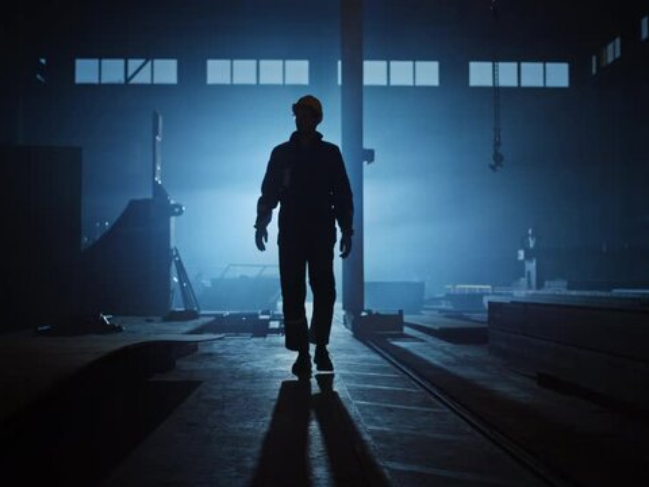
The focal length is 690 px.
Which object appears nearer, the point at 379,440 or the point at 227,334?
the point at 379,440

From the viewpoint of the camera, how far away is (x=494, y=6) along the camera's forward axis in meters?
11.2

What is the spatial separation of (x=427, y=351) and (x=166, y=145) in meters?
17.8

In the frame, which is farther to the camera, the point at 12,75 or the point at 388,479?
the point at 12,75

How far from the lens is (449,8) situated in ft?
63.6

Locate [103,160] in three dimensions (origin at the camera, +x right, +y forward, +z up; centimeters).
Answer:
(-682, 2145, 257)

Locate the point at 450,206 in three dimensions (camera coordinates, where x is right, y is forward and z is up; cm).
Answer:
(421, 2291, 124)

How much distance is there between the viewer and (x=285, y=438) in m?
2.26

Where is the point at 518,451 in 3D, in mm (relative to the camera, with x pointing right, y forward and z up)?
(590, 2087, -631)

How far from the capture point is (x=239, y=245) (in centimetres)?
2352

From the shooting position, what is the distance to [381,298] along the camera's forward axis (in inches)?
679

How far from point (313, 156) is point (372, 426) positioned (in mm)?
1823

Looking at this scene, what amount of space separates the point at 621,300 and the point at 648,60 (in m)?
14.2

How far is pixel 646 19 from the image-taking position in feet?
64.1

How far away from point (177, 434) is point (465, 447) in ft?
3.14

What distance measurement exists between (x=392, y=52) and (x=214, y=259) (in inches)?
348

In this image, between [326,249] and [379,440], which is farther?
[326,249]

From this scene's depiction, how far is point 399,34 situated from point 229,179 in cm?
706

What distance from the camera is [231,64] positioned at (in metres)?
21.4

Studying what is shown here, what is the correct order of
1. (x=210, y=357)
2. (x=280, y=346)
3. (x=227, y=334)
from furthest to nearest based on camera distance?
(x=227, y=334) → (x=280, y=346) → (x=210, y=357)

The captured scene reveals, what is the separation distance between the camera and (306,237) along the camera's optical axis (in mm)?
3771

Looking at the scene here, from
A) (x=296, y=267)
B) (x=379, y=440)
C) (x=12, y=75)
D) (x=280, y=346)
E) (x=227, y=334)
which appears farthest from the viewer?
(x=12, y=75)

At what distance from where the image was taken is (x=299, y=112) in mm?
3848
